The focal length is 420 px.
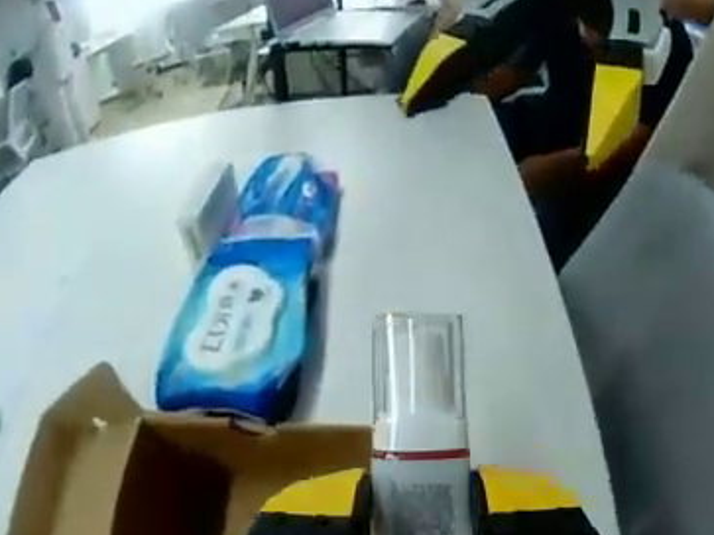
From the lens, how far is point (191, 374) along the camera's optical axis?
0.949 feet

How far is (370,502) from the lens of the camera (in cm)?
10.2

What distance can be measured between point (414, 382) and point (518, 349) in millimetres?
240

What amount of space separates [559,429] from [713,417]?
11.7 cm

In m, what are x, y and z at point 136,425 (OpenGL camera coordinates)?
(-0.131, -0.088, -0.204)

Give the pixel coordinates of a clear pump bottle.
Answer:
(419, 488)

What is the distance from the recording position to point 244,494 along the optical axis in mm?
253

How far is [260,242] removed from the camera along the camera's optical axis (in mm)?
391

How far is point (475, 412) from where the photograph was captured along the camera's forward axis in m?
0.28

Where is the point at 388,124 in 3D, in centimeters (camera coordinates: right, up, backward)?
(4.6, 23.3, -64.9)

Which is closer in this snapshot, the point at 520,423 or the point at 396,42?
the point at 520,423

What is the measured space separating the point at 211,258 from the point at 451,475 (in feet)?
1.09

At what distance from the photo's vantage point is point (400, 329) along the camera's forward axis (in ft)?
0.38

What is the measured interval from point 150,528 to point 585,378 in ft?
1.08

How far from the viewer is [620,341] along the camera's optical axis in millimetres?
286

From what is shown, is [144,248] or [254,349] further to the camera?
[144,248]

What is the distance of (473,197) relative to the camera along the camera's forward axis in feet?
1.56
